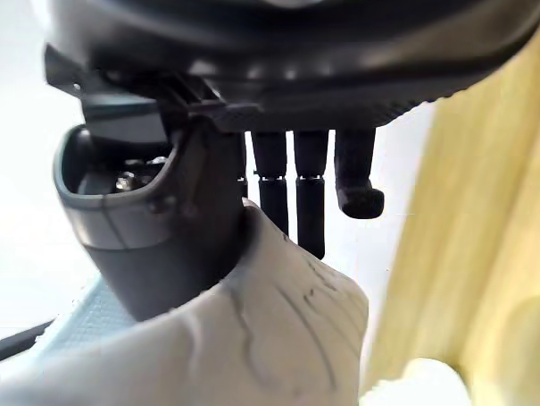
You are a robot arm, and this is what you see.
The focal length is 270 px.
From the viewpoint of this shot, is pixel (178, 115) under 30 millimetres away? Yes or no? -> no
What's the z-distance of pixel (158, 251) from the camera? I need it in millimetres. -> 62 millimetres from the camera.
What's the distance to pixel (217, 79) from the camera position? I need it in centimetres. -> Roughly 4.9 centimetres from the viewpoint.
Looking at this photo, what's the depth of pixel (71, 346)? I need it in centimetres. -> Maybe 6.3 centimetres.
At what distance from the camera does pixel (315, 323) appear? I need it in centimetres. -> Depth: 7.8 centimetres.
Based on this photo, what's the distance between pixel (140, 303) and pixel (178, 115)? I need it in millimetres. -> Looks like 48 millimetres.
